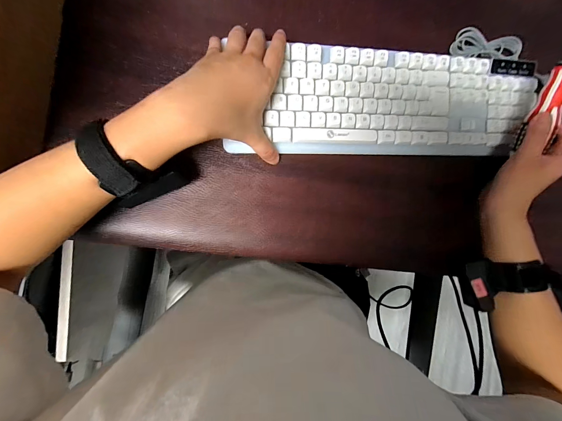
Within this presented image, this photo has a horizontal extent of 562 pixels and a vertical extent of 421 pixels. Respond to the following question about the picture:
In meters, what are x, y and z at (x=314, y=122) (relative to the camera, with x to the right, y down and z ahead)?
(0.039, -0.106, 0.316)

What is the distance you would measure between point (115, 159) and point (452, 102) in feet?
1.288

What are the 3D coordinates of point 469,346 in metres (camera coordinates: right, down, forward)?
(0.295, 0.212, 0.415)

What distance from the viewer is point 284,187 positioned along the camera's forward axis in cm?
33.1

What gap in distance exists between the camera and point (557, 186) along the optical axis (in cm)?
58.7

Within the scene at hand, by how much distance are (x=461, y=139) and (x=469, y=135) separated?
0.013 meters

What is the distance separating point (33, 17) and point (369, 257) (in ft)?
1.482

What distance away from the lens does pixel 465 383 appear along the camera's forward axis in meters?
0.395

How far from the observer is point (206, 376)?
0.179 metres

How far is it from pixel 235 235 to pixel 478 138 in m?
0.347

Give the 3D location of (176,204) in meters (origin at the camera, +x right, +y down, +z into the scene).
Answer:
(-0.123, -0.007, 0.310)

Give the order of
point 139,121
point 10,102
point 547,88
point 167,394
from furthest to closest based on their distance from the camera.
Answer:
point 547,88, point 10,102, point 139,121, point 167,394

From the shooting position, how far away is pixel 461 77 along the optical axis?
0.344 metres

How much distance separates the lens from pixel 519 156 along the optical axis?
32.1cm

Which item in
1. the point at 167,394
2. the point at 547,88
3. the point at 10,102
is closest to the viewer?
the point at 167,394

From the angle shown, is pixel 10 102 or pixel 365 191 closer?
pixel 10 102

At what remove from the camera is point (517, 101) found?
1.192 ft

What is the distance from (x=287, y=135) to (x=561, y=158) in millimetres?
321

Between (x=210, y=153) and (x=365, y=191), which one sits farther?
(x=365, y=191)

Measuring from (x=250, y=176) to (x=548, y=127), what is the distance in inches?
13.72

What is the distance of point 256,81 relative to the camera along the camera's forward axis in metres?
0.253

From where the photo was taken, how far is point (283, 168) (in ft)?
1.074
